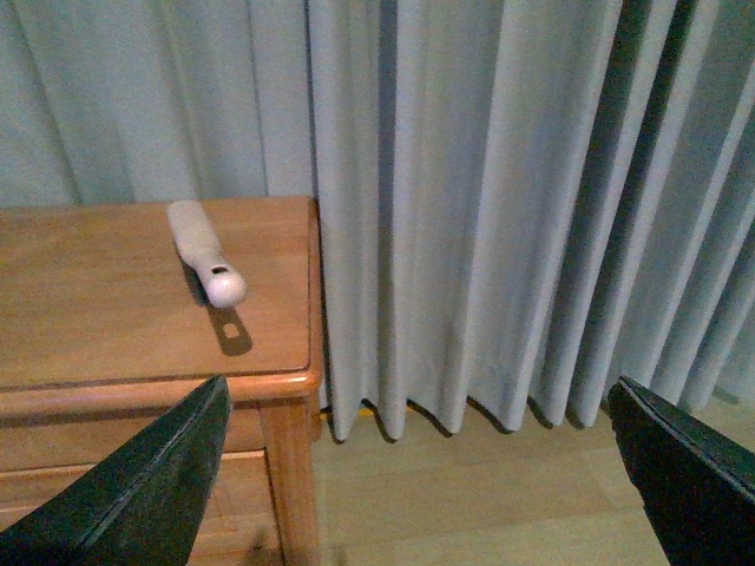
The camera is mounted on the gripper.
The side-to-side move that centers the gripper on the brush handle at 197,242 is 18.4 cm left.
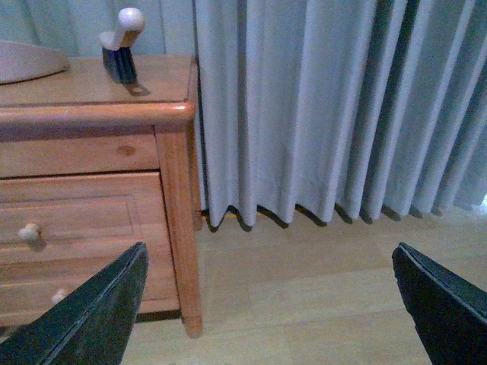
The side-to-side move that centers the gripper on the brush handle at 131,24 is 16.3 cm left.
